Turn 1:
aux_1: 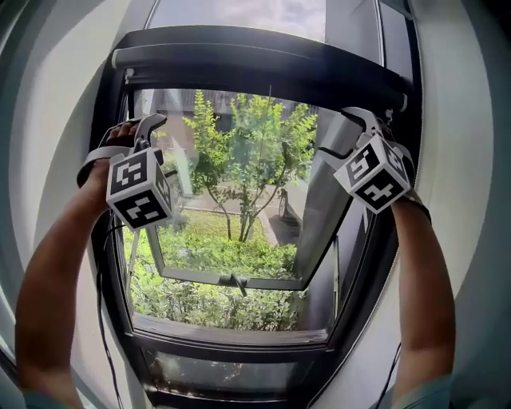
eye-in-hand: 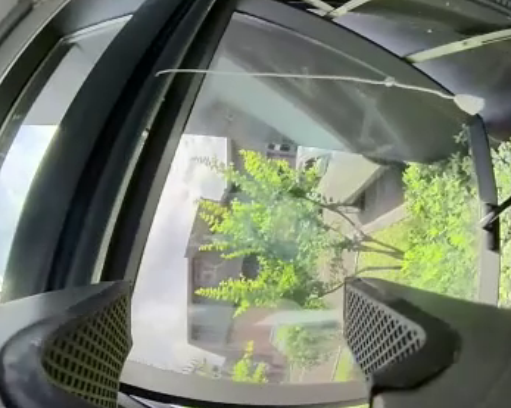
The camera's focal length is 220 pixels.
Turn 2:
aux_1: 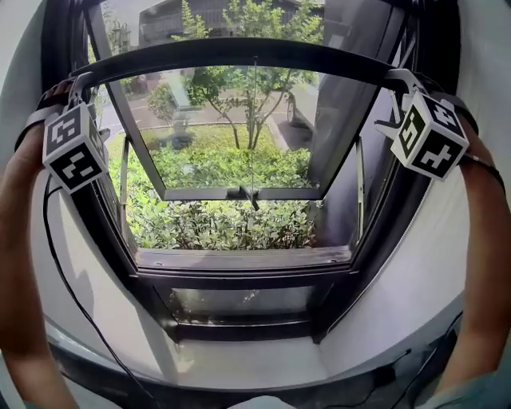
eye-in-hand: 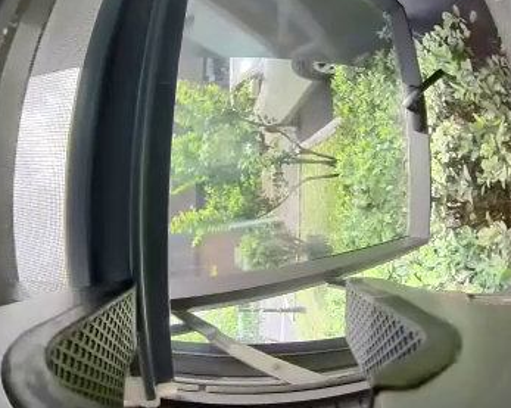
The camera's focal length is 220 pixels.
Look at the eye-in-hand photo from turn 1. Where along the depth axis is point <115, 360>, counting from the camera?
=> Its depth is about 0.085 metres.
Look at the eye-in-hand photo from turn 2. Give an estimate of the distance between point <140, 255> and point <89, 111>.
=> Close to 0.077 metres.
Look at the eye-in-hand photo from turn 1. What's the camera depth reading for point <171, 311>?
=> Point <171, 311> sits about 0.261 metres away.
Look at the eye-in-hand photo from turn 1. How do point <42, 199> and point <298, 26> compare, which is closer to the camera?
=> Pretty sure it's point <42, 199>.
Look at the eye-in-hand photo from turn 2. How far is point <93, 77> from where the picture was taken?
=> It's 0.088 metres away.
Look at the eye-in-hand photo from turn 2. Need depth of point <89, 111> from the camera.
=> 0.089 metres or so.
